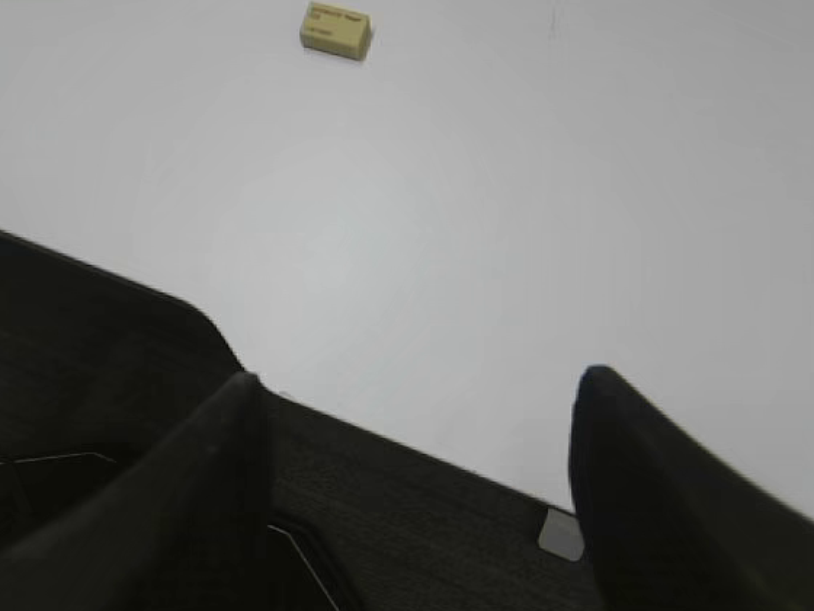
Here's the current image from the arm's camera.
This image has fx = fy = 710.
Input: The eraser — how wide is it in reality?
Output: That'd be about 2.3 cm.
Input: Please estimate the real-world length of the eraser, taking its longest visible dimension.
Output: Best guess, 3.5 cm.
